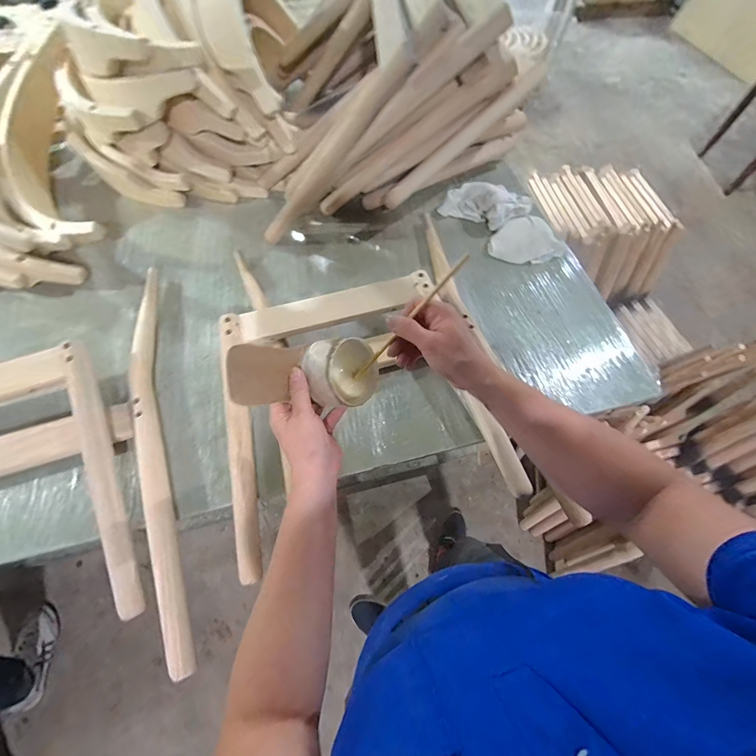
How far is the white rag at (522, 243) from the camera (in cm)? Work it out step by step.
Edges: (489, 255), (562, 241)
True size ≈ 16.4 cm
Apparent size = √((562 − 489)² + (255 − 241)²) = 74 px
Focal length ≈ 360 px
Distance from the camera = focal length × true size ÷ apparent size = 360 × 16.4 ÷ 74 = 79.8 cm
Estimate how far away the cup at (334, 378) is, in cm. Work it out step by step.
Edges: (300, 367), (377, 367)
True size ≈ 9.2 cm
Apparent size = 377 − 300 = 77 px
Distance from the camera = focal length × true size ÷ apparent size = 360 × 9.2 ÷ 77 = 43.0 cm
